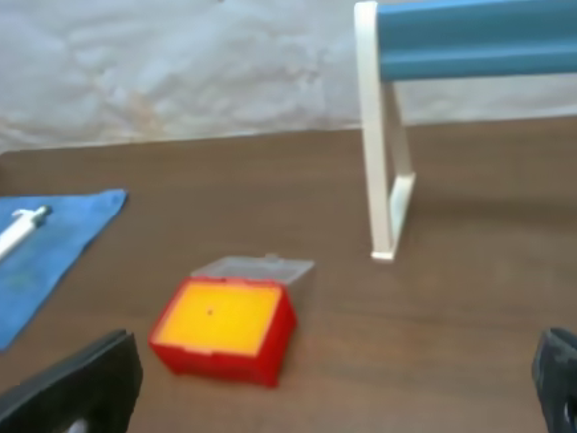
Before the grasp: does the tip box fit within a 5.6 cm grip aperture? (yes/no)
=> No.
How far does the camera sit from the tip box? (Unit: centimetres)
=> 42.4 cm.
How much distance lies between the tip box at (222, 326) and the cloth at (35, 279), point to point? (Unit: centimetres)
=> 37.6 cm.
